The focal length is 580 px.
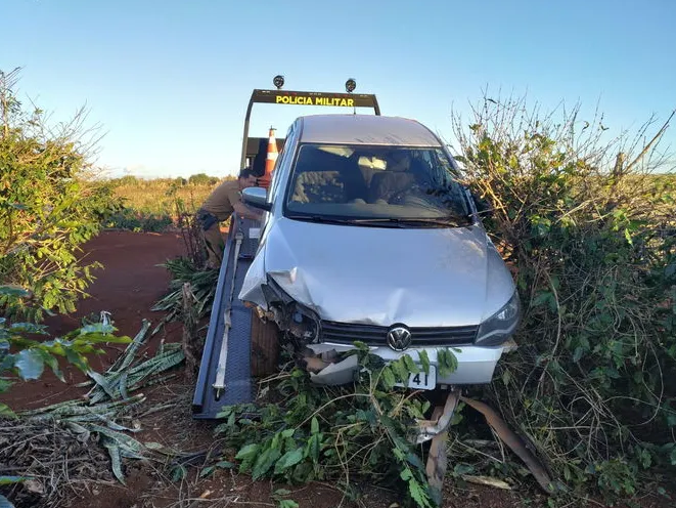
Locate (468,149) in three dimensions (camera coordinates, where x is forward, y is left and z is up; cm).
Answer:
(472, -106, 85)

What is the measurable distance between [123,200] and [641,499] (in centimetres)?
823

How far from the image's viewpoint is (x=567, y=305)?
416 cm

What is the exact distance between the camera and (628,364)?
4.09 m

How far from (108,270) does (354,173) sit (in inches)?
217

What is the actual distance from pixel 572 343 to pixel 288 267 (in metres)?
2.00

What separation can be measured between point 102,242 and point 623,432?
1046 cm

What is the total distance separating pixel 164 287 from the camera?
802cm

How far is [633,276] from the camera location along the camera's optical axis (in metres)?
4.04

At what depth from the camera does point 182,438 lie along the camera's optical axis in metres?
4.12

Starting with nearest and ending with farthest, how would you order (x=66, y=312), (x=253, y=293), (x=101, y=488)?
(x=101, y=488) → (x=253, y=293) → (x=66, y=312)

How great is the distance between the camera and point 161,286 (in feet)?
26.5

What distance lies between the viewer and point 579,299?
4.12 meters

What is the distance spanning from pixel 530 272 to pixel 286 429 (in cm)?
209

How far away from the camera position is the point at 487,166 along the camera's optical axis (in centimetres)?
452

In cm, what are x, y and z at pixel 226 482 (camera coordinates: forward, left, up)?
(353, 69, -141)

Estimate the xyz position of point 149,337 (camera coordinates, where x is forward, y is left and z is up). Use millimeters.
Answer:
(6263, 2068, -915)

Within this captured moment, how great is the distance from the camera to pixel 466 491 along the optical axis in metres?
3.59

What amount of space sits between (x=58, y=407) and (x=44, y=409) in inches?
4.4

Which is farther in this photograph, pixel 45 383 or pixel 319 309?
pixel 45 383

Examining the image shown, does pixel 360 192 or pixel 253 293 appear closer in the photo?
pixel 253 293

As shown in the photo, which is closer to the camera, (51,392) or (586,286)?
(586,286)

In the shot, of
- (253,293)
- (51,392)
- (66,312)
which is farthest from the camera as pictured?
(66,312)
